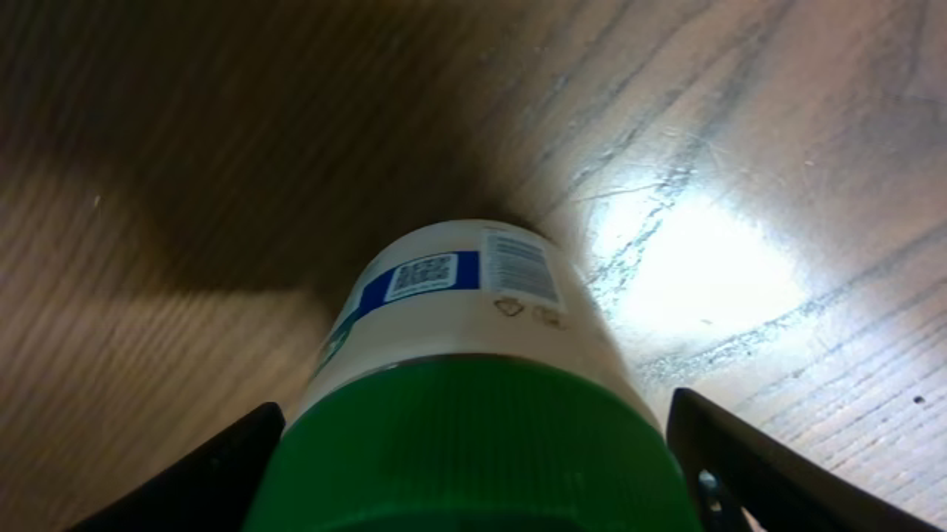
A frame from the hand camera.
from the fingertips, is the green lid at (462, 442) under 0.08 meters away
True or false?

true

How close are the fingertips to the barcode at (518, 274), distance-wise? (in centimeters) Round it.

It measures 3 centimeters.

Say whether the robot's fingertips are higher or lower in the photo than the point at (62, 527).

In the photo, the robot's fingertips appear higher than the point at (62, 527).

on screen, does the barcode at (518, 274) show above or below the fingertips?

In the photo, the barcode at (518, 274) is above the fingertips.

